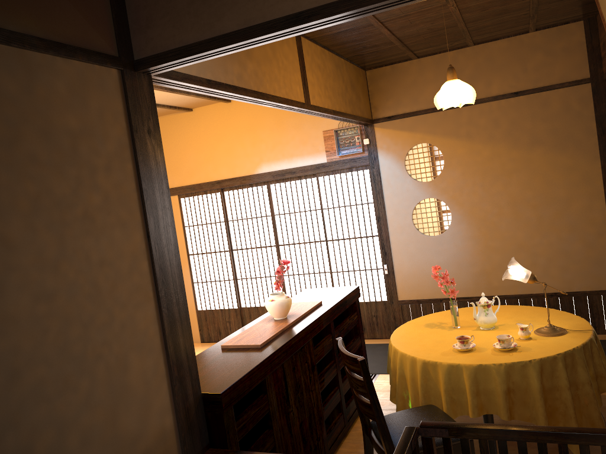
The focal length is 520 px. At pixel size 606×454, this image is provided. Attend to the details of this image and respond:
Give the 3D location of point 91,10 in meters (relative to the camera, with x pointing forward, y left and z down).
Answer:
(2.09, 0.84, -0.80)

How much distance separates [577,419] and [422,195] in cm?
301

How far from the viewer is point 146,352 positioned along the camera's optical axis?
214cm

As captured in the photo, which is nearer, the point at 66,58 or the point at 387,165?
the point at 66,58

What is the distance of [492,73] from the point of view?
17.4ft

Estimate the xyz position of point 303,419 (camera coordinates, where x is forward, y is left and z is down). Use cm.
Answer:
(318, -1, 126)

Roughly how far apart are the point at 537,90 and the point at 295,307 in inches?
130

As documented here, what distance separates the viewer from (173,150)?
6896 mm

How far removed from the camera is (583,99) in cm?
502

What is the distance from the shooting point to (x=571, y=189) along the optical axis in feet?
16.8

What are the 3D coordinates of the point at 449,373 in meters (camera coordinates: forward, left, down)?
(3.10, -0.87, 0.96)

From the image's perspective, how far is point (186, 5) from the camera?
2141mm

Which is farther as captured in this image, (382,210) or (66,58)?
(382,210)

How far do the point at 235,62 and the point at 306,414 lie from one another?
2.17 meters

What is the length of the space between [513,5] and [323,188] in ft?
14.4

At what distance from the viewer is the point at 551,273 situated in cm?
527

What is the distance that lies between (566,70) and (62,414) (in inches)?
202

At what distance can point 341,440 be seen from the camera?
368cm

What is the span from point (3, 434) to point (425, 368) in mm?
2355

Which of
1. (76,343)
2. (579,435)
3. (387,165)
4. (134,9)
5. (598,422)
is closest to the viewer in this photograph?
(579,435)

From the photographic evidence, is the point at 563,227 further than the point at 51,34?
Yes

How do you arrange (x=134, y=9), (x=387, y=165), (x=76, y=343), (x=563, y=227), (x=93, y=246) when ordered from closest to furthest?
1. (x=76, y=343)
2. (x=93, y=246)
3. (x=134, y=9)
4. (x=563, y=227)
5. (x=387, y=165)

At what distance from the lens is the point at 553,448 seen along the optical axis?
328 centimetres
